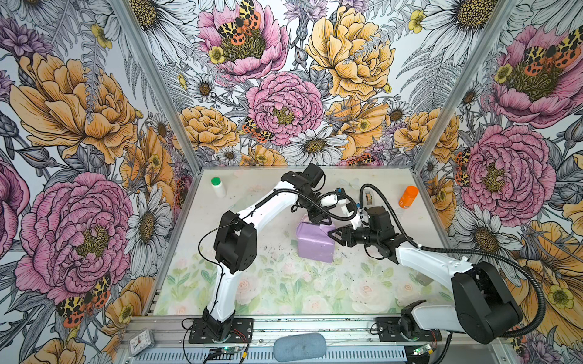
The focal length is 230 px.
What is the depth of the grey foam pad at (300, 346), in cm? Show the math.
Opposite edges: (273, 350), (326, 343)
Actual span ≈ 16.2 cm
Span in the image = √((326 − 273)² + (350 − 343)²) = 53 px
Depth = focal length × actual span ÷ span in the image = 230 × 16.2 ÷ 53 = 70.3 cm
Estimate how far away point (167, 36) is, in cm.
81.4
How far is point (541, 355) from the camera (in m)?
0.642
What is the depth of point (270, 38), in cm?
82.5
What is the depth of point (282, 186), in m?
0.641
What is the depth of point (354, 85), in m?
0.953
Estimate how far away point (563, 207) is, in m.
0.592
